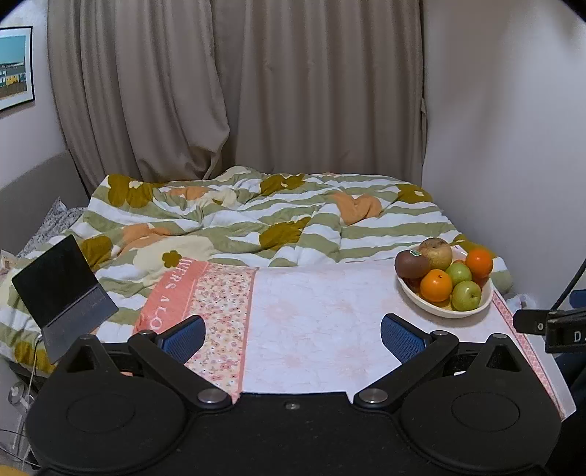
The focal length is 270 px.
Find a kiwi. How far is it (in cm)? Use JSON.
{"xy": [412, 265], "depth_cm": 42.3}
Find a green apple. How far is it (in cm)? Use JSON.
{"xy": [467, 294], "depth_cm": 37.7}
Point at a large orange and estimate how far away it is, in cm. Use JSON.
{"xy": [436, 283], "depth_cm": 40.8}
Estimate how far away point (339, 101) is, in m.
1.31
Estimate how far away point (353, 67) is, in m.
1.18
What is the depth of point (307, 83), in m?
1.25
